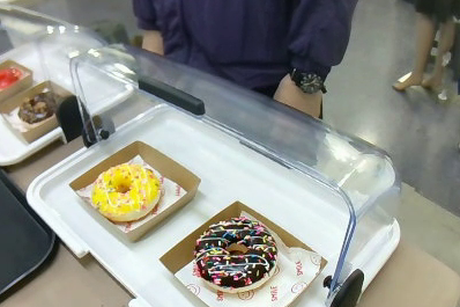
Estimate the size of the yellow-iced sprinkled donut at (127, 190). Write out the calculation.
Real span ≈ 9.2 cm
Edge pixels: (93, 192), (160, 192)
Apparent span = 160 - 93 = 67 px
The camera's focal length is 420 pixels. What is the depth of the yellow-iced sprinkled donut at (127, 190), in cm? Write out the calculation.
Depth = focal length × real span / apparent span = 420 × 9.2 / 67 = 57.7 cm
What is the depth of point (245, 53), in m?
0.761
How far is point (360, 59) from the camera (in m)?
2.659
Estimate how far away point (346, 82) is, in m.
2.438
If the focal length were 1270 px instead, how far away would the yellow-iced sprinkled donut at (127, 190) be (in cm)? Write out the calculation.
Depth = focal length × real span / apparent span = 1270 × 9.2 / 67 = 174.4 cm
